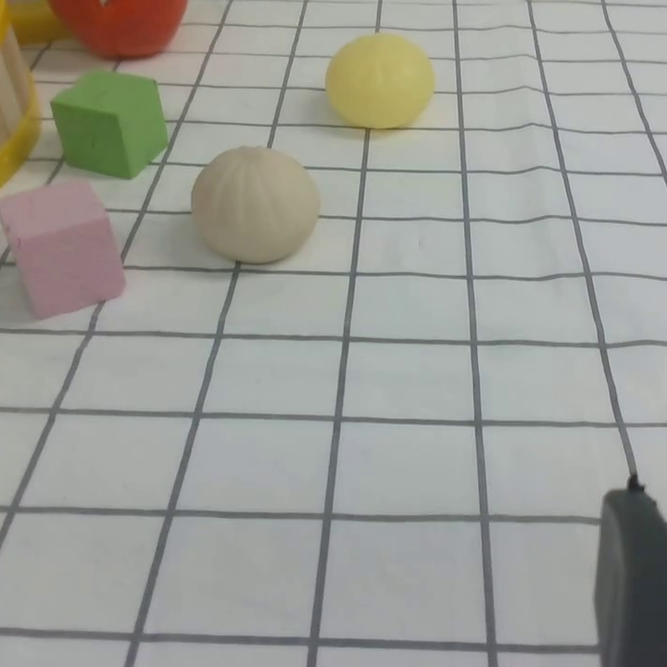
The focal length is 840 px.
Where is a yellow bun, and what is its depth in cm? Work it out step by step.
Position in the image: (381, 81)
Edges: (326, 81), (434, 81)
Apparent size = 434 - 326 = 108 px
Real size ≈ 5.4 cm
Distance from the camera = focal length * real size / apparent size = 840 * 5.4 / 108 = 42.0 cm
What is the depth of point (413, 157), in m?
0.412
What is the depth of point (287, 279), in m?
0.343
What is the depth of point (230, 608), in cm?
23.7
